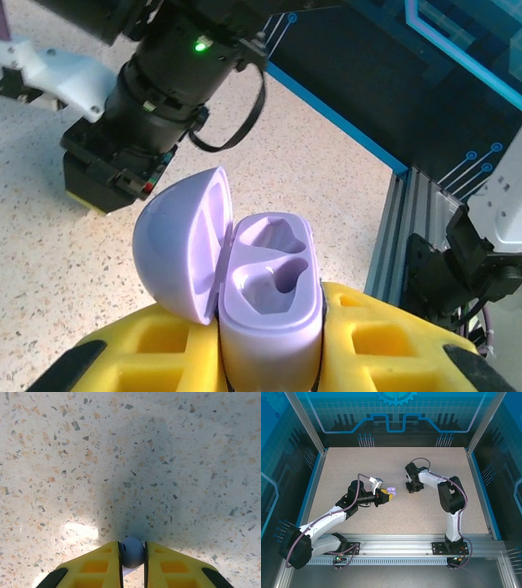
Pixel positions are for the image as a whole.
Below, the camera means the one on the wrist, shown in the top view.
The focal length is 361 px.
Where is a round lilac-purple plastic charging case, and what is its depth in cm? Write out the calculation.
Position in the image: (270, 306)
Edges: (166, 188), (318, 358)
Apparent size = sqrt((318 - 166)^2 + (358 - 188)^2) = 228 px
Physical size ≈ 4.6 cm
Distance from the camera = focal length * physical size / apparent size = 361 * 4.6 / 228 = 7.3 cm
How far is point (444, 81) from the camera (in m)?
0.63
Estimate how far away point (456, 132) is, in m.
0.66
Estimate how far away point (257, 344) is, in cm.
6.1
